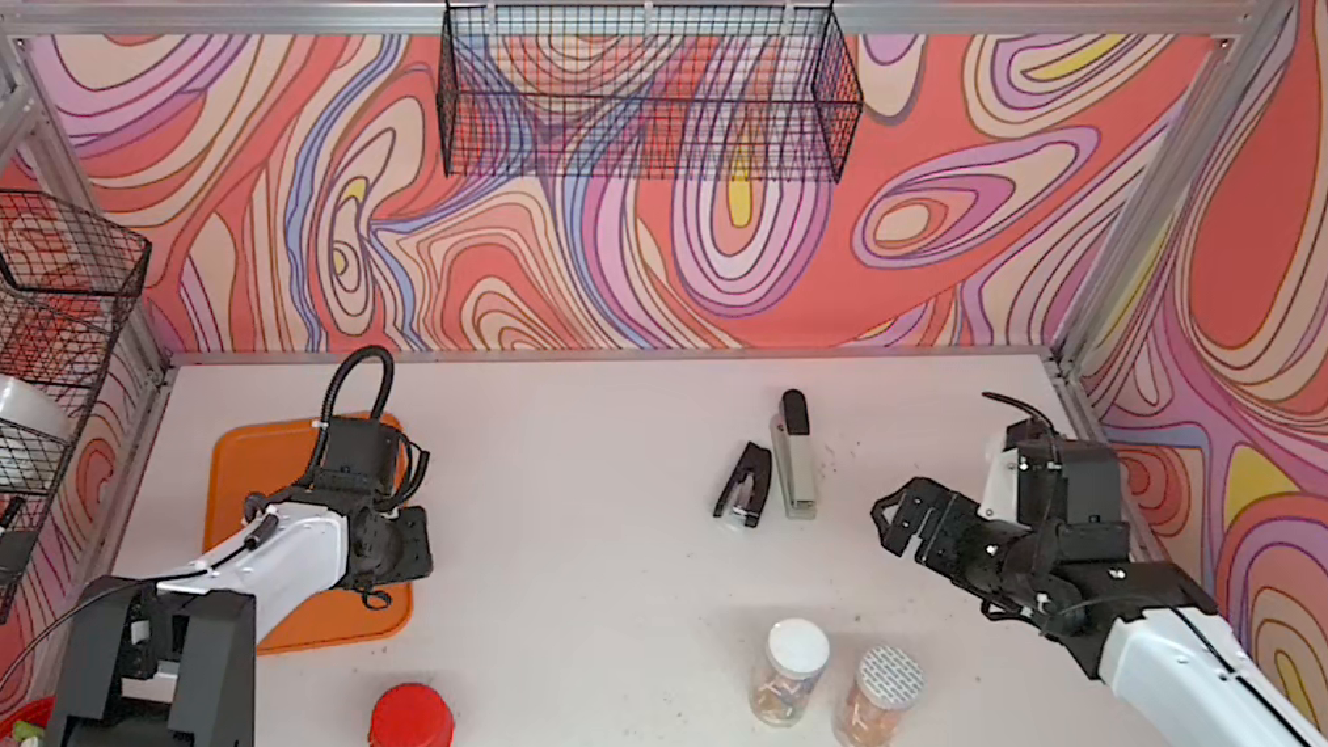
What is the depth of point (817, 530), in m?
1.069
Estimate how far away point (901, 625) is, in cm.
99.3
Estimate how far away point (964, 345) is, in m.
1.266
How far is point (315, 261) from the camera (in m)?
1.156
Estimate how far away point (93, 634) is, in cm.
51.1
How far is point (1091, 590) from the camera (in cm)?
59.6
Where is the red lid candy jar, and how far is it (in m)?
(409, 722), 0.822 m
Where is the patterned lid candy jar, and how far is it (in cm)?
(889, 679), 82.1 cm
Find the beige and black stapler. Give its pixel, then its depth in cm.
(792, 427), 109.2 cm
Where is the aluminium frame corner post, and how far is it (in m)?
(1180, 147), 1.018 m
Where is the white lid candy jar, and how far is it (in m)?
(800, 648), 0.843 m
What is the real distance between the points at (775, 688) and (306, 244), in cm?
72.8
